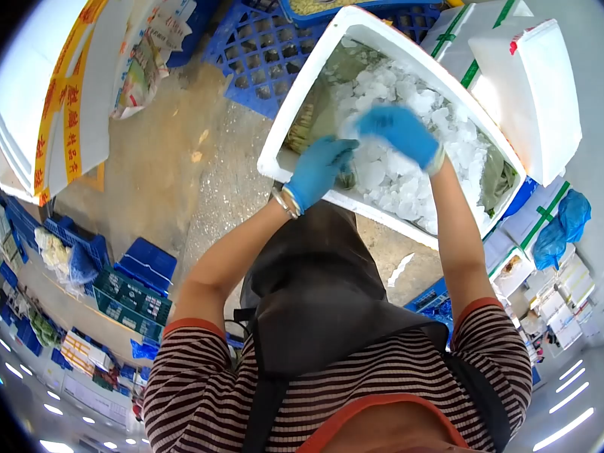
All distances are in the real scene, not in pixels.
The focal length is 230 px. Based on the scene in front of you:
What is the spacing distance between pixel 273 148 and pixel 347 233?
1.182ft

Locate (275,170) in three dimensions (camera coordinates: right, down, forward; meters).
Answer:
(-0.055, -0.112, 0.461)

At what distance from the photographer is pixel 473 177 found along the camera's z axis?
0.475m

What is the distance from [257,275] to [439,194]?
1.326 feet

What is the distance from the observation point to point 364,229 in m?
1.549

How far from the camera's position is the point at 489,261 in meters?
1.068

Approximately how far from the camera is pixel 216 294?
0.328 metres

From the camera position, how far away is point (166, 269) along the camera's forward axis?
1555 mm

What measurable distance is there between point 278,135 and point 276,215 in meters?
0.161

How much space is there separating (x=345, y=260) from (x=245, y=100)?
83.7 centimetres

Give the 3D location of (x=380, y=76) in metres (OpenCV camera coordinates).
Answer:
(0.164, -0.329, 0.409)

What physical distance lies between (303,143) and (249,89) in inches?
23.62

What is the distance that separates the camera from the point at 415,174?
0.467 meters

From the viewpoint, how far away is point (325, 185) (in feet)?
1.173

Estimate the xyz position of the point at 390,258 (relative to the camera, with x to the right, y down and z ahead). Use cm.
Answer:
(67.9, 24.9, 169.2)

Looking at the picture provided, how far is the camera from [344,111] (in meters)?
0.433

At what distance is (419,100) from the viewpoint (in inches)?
15.94

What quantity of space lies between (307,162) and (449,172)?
0.718 ft
